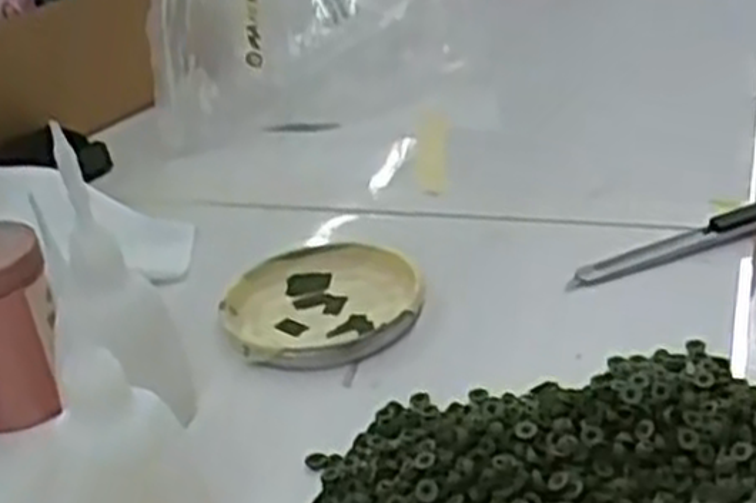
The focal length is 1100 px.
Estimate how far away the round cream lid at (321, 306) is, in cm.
45.3
